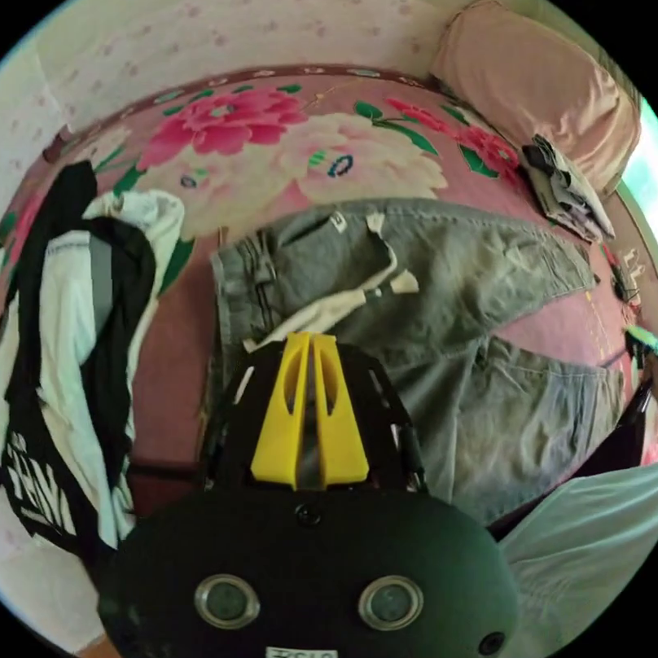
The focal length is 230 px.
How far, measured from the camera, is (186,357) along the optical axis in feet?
0.82

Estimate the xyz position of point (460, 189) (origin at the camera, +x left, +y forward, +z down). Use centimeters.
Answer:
(-31.2, 43.0, -32.5)

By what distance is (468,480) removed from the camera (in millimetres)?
223

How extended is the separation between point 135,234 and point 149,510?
1.332 ft

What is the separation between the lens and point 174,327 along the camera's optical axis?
26.1cm

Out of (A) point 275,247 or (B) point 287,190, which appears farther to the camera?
(B) point 287,190

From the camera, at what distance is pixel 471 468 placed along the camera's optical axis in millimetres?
229

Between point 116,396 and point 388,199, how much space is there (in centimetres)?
48.7

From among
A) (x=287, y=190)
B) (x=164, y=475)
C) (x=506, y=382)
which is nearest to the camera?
(x=164, y=475)

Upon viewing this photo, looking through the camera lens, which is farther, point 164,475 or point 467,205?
point 467,205

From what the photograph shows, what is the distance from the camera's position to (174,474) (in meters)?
0.20

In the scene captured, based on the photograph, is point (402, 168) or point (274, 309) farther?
point (402, 168)

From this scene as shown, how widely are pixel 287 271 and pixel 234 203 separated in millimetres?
208

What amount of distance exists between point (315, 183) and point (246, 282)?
0.867 feet

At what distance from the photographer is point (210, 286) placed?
0.29 metres

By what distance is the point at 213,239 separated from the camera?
31.3 centimetres

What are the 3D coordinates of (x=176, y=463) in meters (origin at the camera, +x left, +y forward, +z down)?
(0.183, 0.208, 0.163)

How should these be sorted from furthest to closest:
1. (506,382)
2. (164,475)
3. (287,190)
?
(287,190) > (506,382) > (164,475)

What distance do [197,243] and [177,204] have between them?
0.344ft

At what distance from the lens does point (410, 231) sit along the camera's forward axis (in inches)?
12.84

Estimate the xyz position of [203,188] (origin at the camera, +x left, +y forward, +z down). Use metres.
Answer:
(0.238, 0.353, -0.276)

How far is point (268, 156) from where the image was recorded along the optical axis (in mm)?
397

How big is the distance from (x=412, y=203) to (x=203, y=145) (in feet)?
1.70
